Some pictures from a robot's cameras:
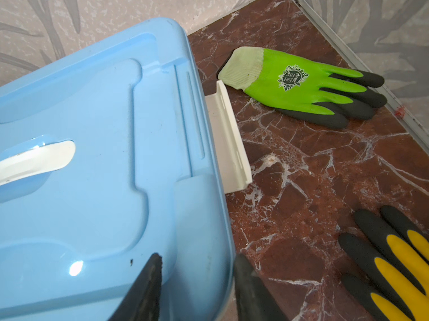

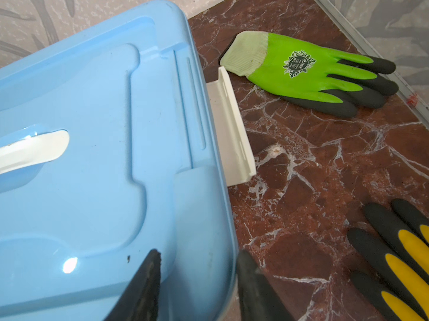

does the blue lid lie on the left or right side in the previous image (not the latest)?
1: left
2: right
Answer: 1
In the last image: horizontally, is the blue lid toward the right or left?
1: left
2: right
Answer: 1
